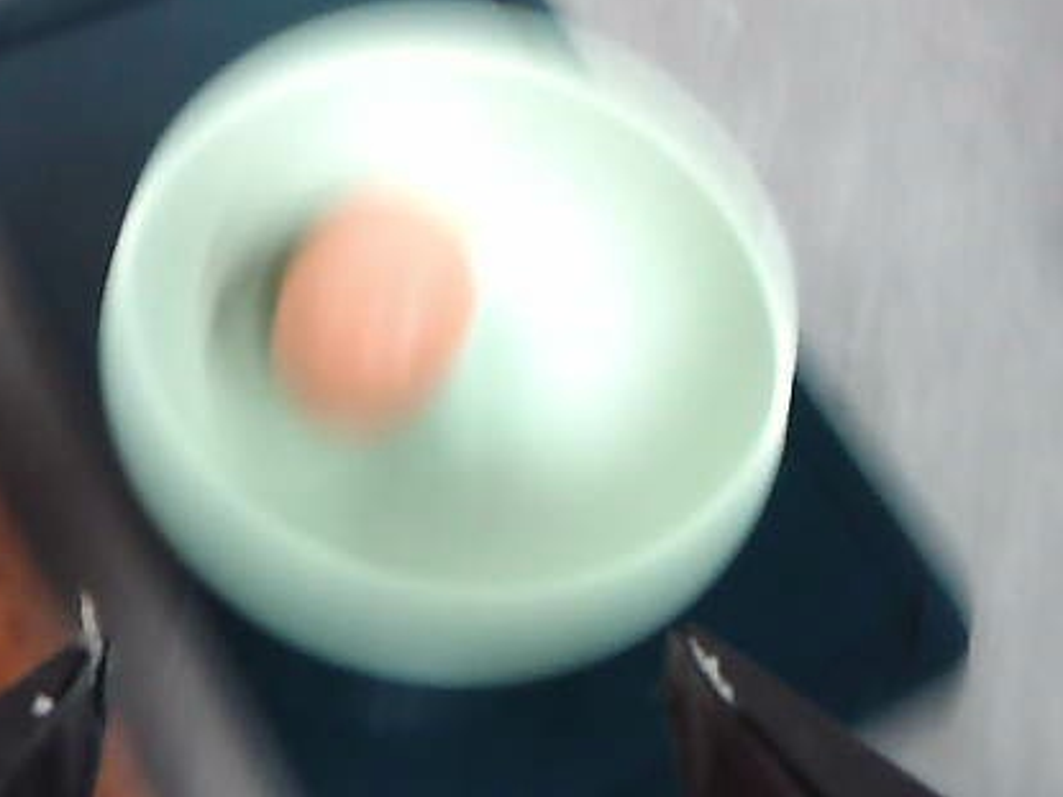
width of the egg in scene = 4.4 centimetres
the egg distance from viewpoint = 25.4 centimetres
